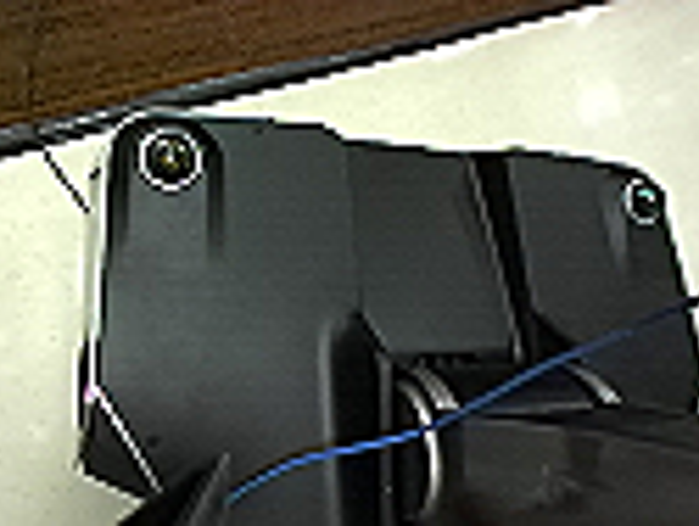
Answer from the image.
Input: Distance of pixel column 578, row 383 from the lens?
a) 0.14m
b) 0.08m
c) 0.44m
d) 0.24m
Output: c
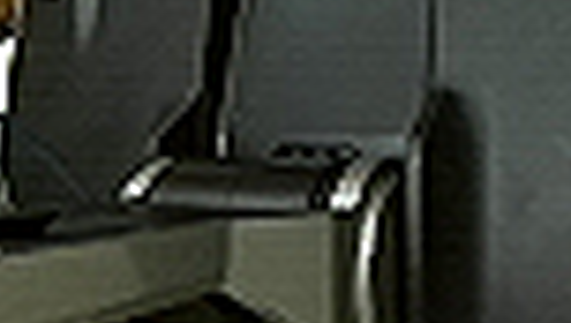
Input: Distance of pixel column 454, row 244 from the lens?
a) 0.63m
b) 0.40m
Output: b
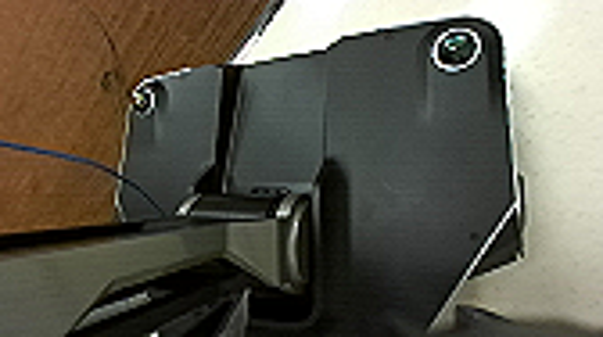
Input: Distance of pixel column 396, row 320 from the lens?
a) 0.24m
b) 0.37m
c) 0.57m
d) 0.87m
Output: b
